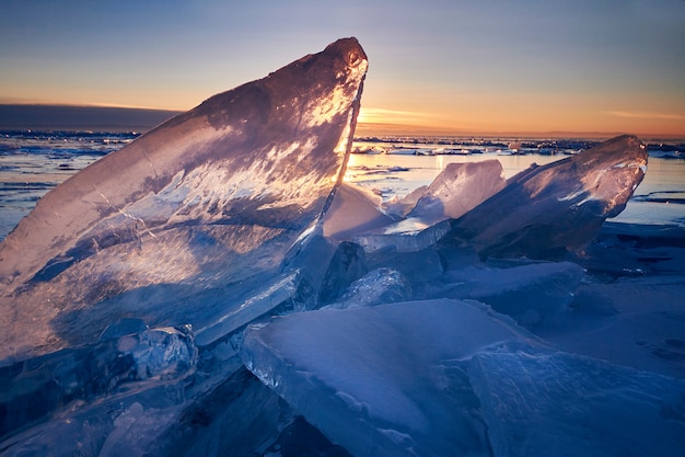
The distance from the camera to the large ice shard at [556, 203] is 7.9ft.
